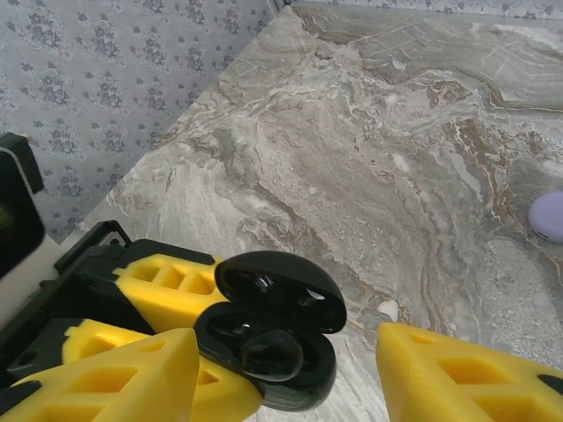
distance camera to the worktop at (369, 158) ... 438 mm.
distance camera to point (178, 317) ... 133 mm.
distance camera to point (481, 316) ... 304 mm.
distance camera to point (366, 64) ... 529 mm.
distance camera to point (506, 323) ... 294 mm.
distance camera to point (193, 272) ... 143 mm.
